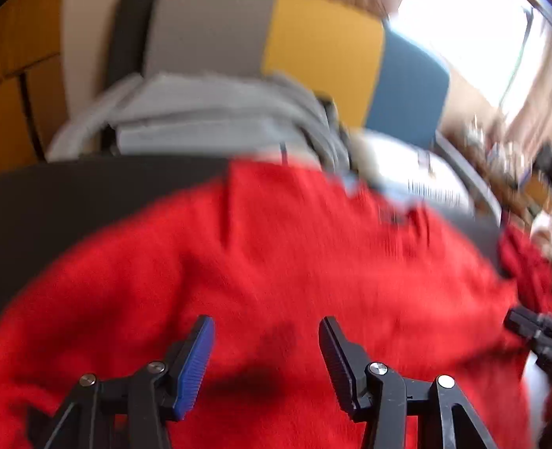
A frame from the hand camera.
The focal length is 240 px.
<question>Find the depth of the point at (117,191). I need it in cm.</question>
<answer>Depth: 22.1cm.</answer>
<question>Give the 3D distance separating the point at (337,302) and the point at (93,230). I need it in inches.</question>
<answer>About 8.9in.</answer>
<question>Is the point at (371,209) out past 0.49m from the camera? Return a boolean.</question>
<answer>false</answer>
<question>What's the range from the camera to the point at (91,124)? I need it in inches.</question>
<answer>That's 14.7in.</answer>
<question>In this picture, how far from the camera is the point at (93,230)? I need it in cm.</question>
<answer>It's about 18.2cm away.</answer>
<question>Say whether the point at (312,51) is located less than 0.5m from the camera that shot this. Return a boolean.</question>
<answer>false</answer>
